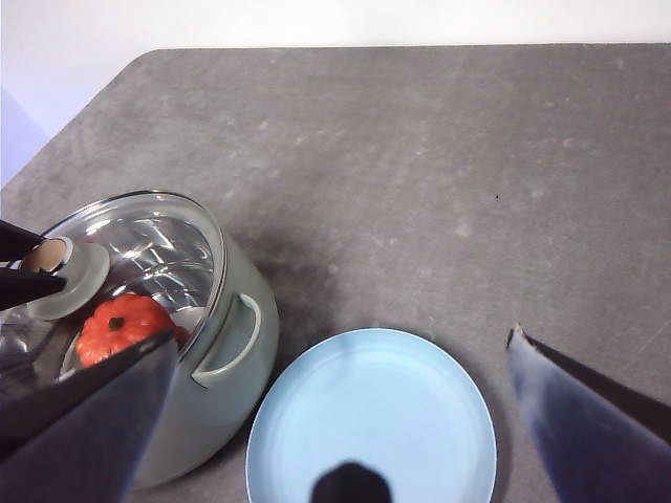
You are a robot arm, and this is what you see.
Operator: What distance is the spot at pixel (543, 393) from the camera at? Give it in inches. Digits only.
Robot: 4.4
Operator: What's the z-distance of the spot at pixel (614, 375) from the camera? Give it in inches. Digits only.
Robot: 14.7
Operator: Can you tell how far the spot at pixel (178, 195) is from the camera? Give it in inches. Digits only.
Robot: 17.2
